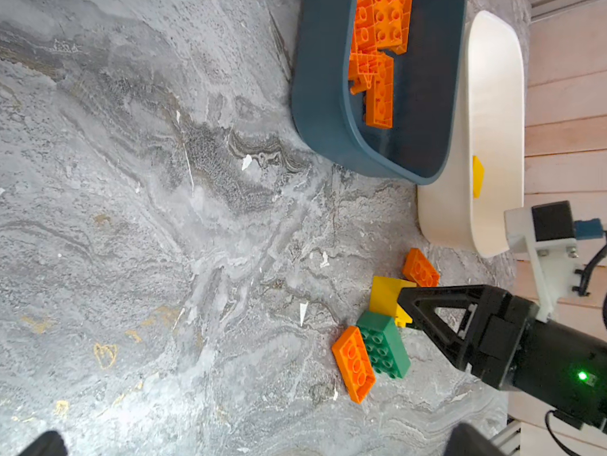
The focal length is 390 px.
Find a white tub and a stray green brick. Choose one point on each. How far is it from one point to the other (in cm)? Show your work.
White tub: at (459, 220), depth ~ 41.1 cm
Stray green brick: at (383, 340), depth ~ 37.1 cm
Gap in the image plane ~ 14.4 cm
Depth gap = 41.1 - 37.1 = 4.0 cm
Distance = sqrt(gap in the image plane**2 + depth gap**2) = sqrt(14.4**2 + 4.0**2) = 14.9 cm
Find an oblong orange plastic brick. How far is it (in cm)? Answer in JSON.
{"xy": [348, 348], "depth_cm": 36.1}
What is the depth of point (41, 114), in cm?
20.6
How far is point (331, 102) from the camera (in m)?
0.27
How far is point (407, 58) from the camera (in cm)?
40.2
